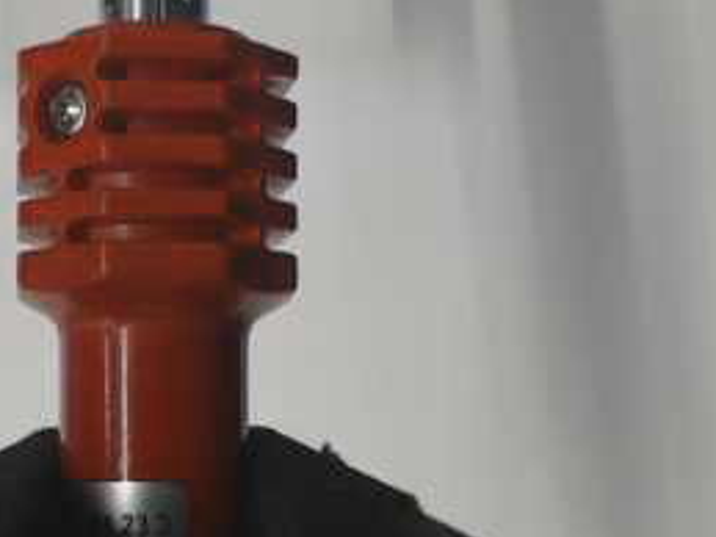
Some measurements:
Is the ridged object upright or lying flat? It appears upright in the photo.
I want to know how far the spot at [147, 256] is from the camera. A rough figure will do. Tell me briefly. Approximately 146 millimeters.
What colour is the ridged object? The ridged object is orange-red.
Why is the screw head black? It isn't black; the screw head is silver.
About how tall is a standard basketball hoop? A standard basketball hoop's rim is about 3.05 metres (10 feet) high.
